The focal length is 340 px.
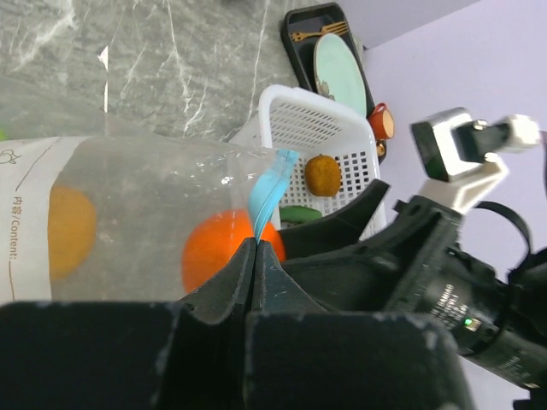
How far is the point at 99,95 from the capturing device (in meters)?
0.32

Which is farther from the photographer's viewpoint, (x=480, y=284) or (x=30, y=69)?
(x=30, y=69)

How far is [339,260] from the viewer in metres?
0.17

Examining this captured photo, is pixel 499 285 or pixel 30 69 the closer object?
pixel 499 285

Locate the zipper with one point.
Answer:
(269, 196)

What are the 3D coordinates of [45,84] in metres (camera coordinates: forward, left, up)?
(0.285, 0.195, 0.106)

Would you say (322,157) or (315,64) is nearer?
(322,157)

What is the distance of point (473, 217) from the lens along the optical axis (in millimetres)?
670

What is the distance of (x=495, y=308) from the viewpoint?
194 mm

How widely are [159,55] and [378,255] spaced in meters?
0.34

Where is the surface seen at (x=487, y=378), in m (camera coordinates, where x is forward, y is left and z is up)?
(0.650, -0.423, -0.338)

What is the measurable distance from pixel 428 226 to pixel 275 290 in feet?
0.34

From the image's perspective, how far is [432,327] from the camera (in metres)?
0.03

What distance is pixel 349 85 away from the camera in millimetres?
688

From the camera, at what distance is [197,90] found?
1.341ft

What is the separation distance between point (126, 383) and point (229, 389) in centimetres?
4.4

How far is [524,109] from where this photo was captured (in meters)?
0.62

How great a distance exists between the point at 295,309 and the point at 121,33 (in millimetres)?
371
